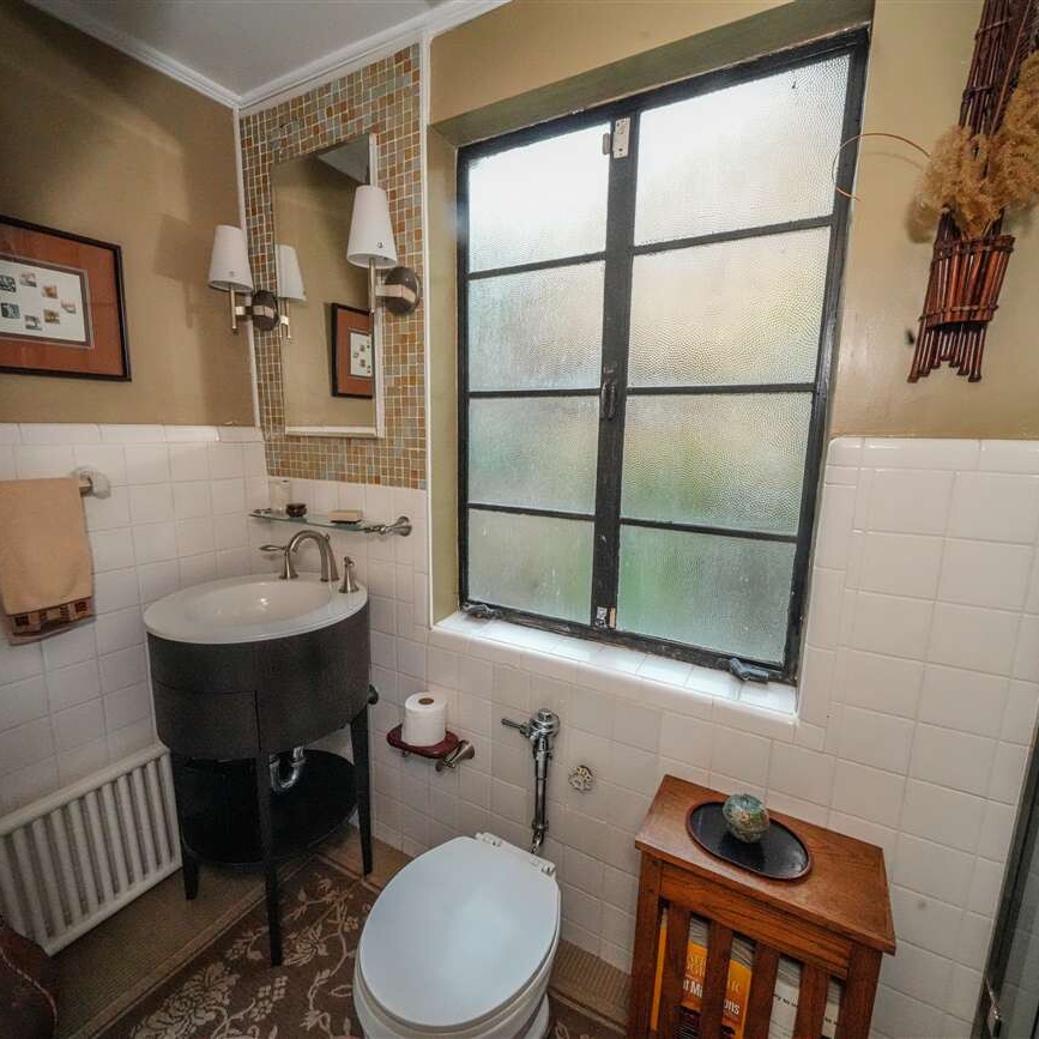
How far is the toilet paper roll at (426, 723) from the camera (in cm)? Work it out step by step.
Edge pixels: (423, 691), (423, 748)
Real size ≈ 15.3 cm
Apparent size = 748 − 691 = 57 px
Focal length ≈ 520 px
Distance = focal length × real size / apparent size = 520 × 15.3 / 57 = 139.6 cm
